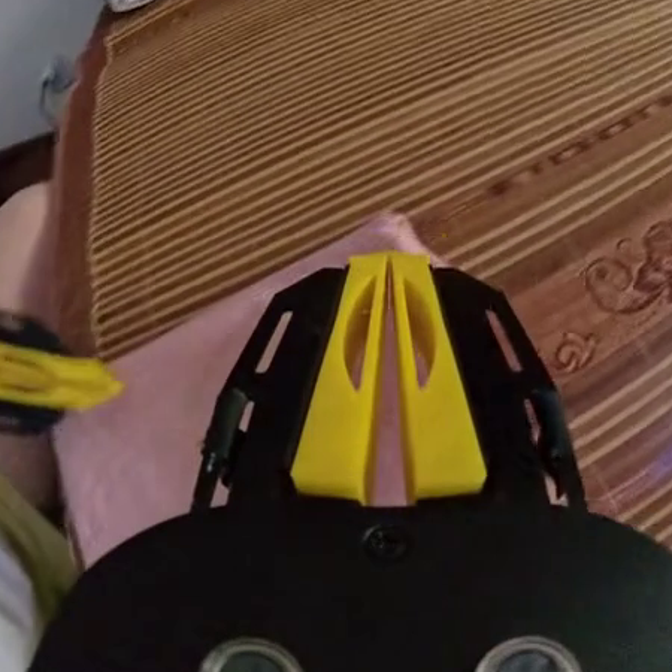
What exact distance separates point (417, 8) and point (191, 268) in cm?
39.1

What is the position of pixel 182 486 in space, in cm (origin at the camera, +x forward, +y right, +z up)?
(30.0, -11.0, -11.3)

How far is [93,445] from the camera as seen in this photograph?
33.5cm

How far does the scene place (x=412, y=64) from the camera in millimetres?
363

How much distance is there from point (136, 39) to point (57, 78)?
117.2 centimetres

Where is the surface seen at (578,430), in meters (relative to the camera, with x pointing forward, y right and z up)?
(0.253, 0.154, -0.071)

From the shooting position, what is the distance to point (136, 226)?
40.7 centimetres

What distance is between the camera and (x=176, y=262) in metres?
0.38

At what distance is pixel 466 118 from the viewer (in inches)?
13.00

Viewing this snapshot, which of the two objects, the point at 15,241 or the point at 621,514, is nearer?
the point at 621,514

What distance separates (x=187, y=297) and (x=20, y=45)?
5.362 feet

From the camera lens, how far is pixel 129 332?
14.76 inches

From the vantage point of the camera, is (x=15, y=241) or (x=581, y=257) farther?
(x=15, y=241)

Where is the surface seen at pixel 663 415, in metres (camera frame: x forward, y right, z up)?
(0.234, 0.212, -0.069)

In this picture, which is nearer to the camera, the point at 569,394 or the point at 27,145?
the point at 569,394

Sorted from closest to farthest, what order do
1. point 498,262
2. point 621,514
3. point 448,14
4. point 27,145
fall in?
point 621,514, point 498,262, point 448,14, point 27,145

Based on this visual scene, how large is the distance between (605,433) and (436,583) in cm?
25.6

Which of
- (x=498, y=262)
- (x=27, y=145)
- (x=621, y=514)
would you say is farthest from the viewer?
(x=27, y=145)

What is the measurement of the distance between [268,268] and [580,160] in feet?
0.91

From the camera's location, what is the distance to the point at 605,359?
10.04 inches

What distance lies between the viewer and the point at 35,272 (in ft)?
1.56

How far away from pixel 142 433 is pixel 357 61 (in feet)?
1.35

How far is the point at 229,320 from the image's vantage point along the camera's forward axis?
32.2 centimetres
